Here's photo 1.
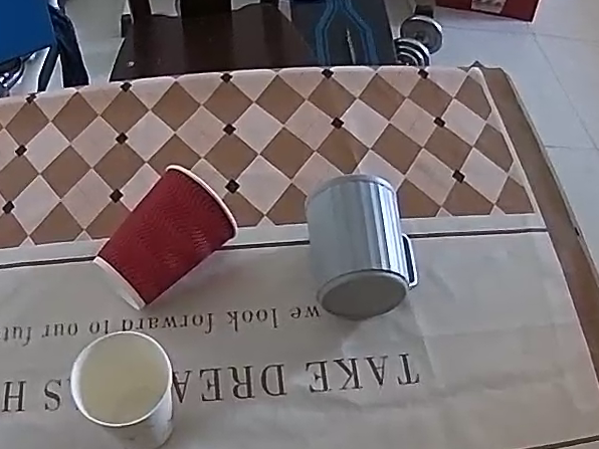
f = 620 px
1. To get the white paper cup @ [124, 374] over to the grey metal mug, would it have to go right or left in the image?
Right
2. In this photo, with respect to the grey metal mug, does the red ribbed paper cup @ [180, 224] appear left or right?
Left
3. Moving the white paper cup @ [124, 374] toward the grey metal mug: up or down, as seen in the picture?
Up
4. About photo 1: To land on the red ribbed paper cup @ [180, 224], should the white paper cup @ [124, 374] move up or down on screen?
Up
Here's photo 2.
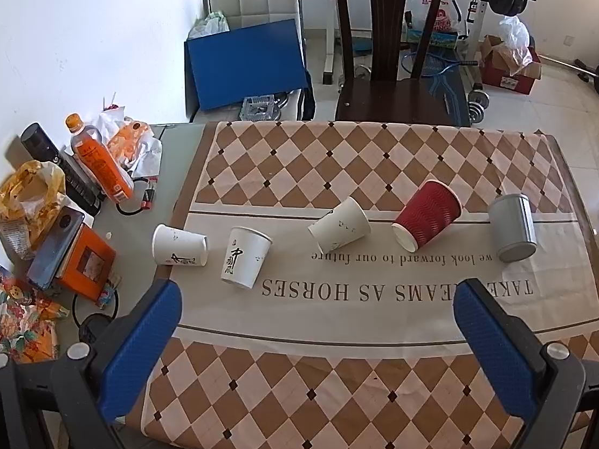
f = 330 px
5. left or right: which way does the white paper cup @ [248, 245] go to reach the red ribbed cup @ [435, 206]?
Right
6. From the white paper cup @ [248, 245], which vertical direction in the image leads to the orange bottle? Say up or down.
Up
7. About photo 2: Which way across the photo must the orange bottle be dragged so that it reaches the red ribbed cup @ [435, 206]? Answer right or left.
Right
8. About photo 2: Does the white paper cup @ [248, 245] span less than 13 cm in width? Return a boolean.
True
